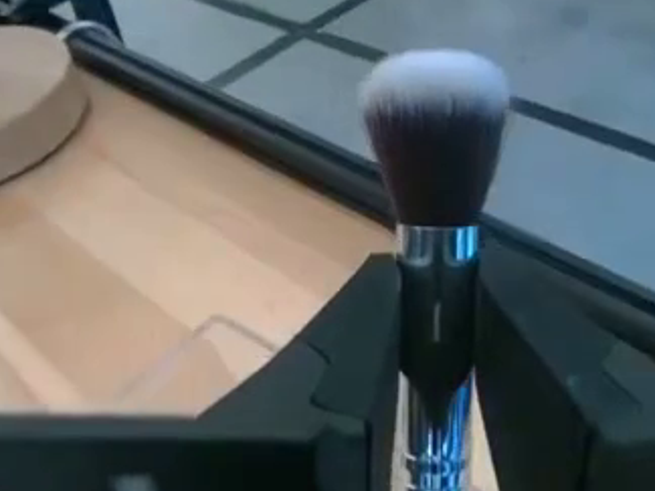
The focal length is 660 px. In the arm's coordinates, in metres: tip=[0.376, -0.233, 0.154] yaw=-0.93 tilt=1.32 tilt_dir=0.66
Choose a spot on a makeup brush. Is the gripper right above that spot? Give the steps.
Makeup brush: pixel (431, 126)
Going straight down, the gripper lands at: (432, 295)
Offset right in the image: about 0.000 m
Offset up in the image: about 0.000 m
Image right, in the arm's axes = (cos(yaw), sin(yaw)) = (cos(-0.93), sin(-0.93)) = (0.598, -0.802)
Image up, in the arm's axes = (-sin(yaw), cos(yaw)) = (0.802, 0.598)
Move = offset right * image right + offset up * image up = 0.000 * (0.598, -0.802) + 0.000 * (0.802, 0.598) = (0.000, 0.000) m
Goal = tip + move = (0.376, -0.233) + (0.000, 0.000) = (0.376, -0.233) m
Length of the move = sqrt(0.000^2 + 0.000^2) = 0.000 m
Lined up (within 0.02 m)? 0.000 < 0.02, so yes
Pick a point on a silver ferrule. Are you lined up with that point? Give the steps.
Silver ferrule: pixel (437, 259)
Going straight down, the gripper lands at: (432, 295)
Offset right in the image: about 0.000 m
Offset up in the image: about -0.008 m (measured in the arm's xy plane; from this camera angle, the point appears above the landing spot)
Image right, in the arm's axes = (cos(yaw), sin(yaw)) = (cos(-0.93), sin(-0.93)) = (0.598, -0.802)
Image up, in the arm's axes = (-sin(yaw), cos(yaw)) = (0.802, 0.598)
Move = offset right * image right + offset up * image up = 0.000 * (0.598, -0.802) + (-0.008) * (0.802, 0.598) = (-0.006, -0.005) m
Goal = tip + move = (0.376, -0.233) + (-0.006, -0.005) = (0.370, -0.238) m
Length of the move = sqrt((-0.006)^2 + (-0.005)^2) = 0.008 m
Lined up (within 0.02 m)? 0.008 < 0.02, so yes
